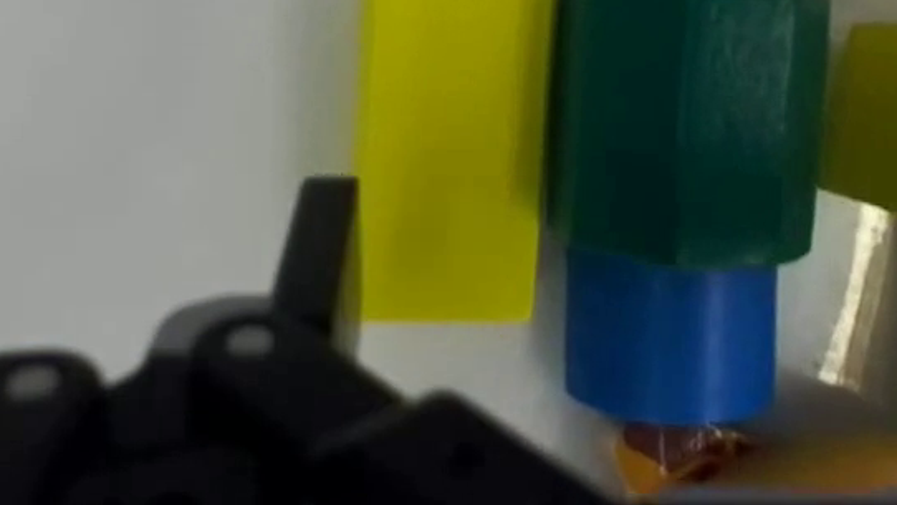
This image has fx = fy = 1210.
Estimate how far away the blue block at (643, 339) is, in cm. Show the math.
Real span ≈ 3.4 cm
Opposite edges: (565, 334), (775, 350)
Span in pixels = sqrt((775 - 565)^2 + (350 - 334)^2) = 211 px
Depth = focal length * real span / span in pixels = 1210 * 3.4 / 211 = 19.5 cm
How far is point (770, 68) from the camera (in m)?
0.176
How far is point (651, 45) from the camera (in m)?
0.177
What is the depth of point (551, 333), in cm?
21.1
